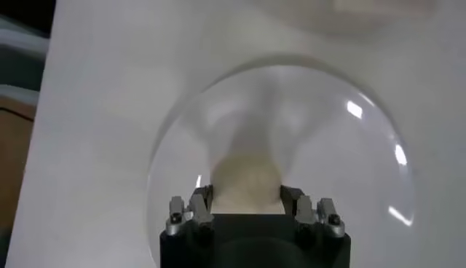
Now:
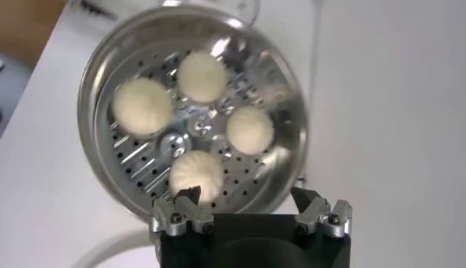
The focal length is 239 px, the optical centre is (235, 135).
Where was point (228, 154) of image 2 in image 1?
out of view
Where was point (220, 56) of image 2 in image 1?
out of view
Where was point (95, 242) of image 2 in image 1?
[207, 70]
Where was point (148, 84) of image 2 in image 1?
out of view
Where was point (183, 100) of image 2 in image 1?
out of view
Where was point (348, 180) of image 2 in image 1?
out of view
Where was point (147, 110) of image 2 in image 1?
out of view
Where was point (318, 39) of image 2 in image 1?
out of view
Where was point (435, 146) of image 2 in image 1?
out of view
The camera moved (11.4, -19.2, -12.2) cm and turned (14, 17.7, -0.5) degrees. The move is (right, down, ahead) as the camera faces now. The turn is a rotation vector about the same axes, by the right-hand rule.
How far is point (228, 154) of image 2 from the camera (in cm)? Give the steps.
Match in image 1: out of view, so can't triangulate
Depth ≈ 37.5 cm
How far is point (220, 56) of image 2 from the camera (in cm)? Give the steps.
Match in image 1: out of view, so can't triangulate
Depth ≈ 40.3 cm
